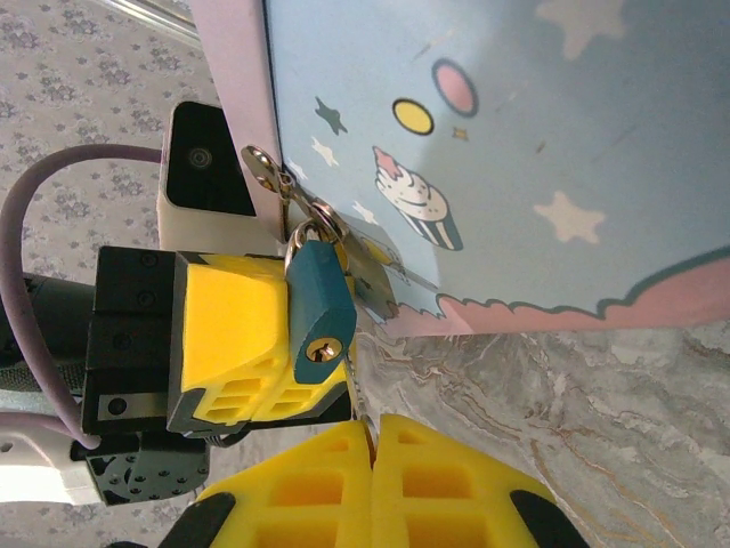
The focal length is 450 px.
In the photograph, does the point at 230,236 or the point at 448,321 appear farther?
the point at 230,236

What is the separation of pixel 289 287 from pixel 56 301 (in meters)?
0.167

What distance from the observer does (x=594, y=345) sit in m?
0.173

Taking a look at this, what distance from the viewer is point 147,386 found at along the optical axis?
0.165m

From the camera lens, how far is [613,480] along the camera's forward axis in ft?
0.506

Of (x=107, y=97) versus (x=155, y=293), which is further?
(x=107, y=97)

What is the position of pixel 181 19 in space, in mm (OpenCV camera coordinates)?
(-318, -438, 759)

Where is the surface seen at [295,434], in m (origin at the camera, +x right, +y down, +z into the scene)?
(-0.066, 0.150, 0.418)

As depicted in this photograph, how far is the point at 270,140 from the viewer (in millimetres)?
97

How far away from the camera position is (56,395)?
16.6cm

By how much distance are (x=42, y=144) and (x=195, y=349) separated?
76.7 cm

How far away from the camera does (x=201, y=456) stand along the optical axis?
10.20 inches

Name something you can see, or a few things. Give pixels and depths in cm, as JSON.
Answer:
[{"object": "smooth teal padlock", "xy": [319, 306], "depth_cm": 9.3}]

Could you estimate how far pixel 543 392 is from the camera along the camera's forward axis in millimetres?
189

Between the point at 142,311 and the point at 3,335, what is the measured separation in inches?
3.52

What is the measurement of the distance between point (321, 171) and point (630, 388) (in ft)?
0.447

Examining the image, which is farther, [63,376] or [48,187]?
[48,187]

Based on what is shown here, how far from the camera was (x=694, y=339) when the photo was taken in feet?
0.469
